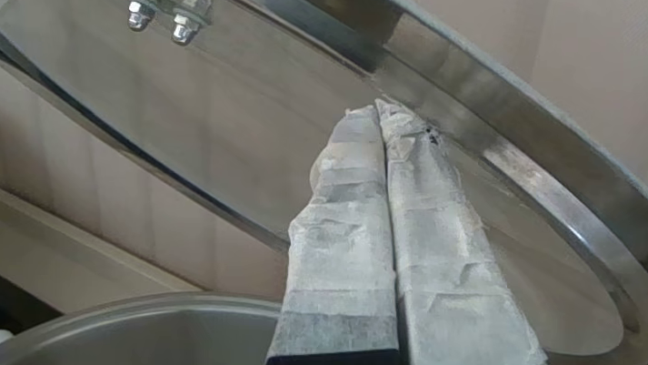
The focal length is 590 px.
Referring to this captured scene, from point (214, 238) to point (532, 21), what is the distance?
1.102 feet

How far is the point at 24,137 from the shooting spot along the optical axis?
0.622 metres

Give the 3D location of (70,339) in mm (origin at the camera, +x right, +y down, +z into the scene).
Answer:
(-166, 102, 387)

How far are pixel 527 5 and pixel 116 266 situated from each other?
1.507 feet

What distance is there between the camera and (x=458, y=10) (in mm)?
322

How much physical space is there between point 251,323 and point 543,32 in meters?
0.266

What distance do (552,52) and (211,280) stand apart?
37.4 centimetres

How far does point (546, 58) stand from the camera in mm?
307

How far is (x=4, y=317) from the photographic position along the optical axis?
20.88 inches

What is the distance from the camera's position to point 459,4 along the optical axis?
319mm

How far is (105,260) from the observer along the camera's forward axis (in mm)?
593

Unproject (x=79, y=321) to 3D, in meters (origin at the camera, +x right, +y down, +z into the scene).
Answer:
(-0.162, 0.092, 0.392)

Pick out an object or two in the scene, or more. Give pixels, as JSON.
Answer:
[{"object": "lid", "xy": [478, 86]}]

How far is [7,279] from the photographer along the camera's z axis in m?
0.575

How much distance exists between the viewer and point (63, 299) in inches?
22.22
